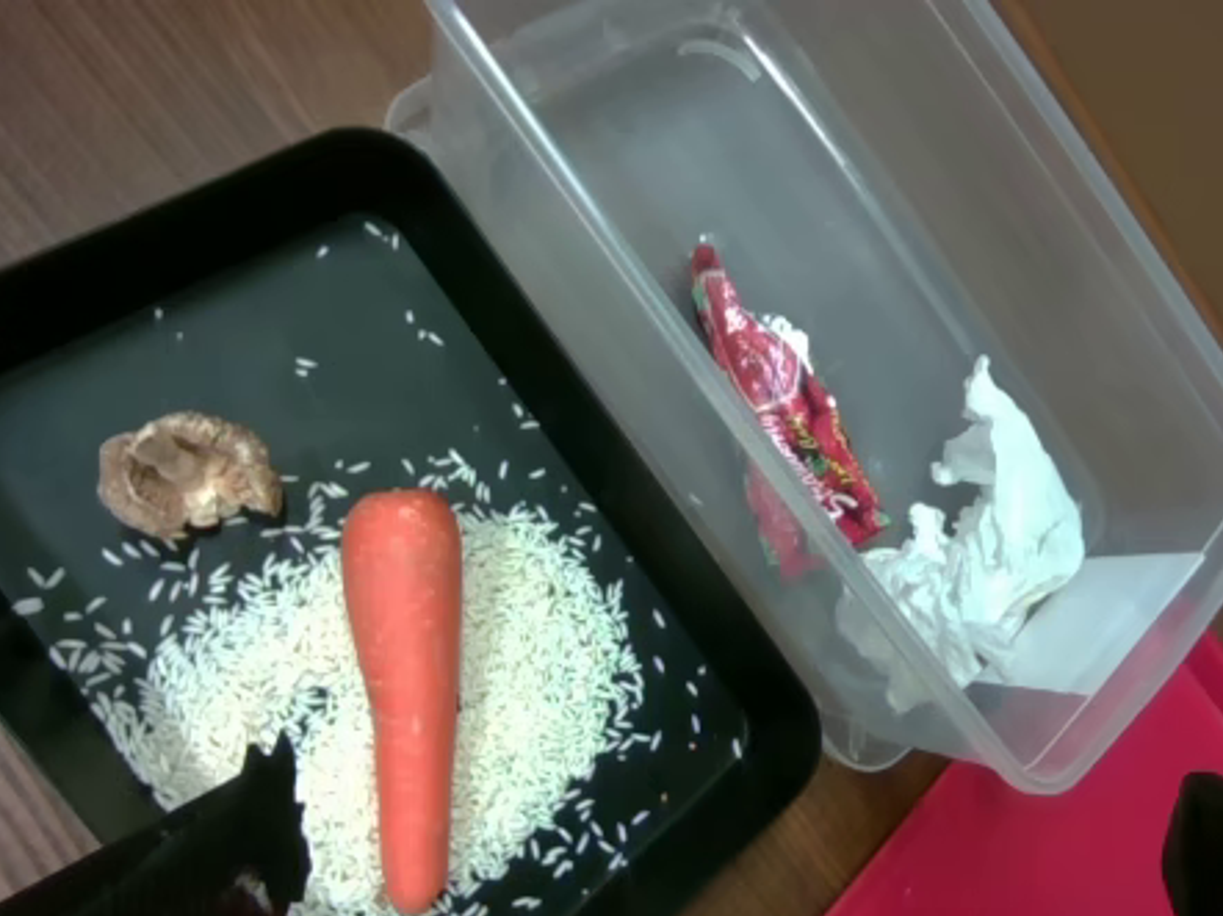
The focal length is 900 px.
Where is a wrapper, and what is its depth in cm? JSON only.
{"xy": [792, 416], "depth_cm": 36.2}
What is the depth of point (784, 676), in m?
0.317
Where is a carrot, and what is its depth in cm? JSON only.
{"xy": [405, 679], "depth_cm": 27.5}
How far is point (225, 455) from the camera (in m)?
0.272
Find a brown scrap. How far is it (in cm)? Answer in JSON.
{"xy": [181, 474], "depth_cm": 27.0}
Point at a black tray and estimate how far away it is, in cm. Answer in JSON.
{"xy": [17, 305], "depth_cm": 25.6}
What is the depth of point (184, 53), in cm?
31.2
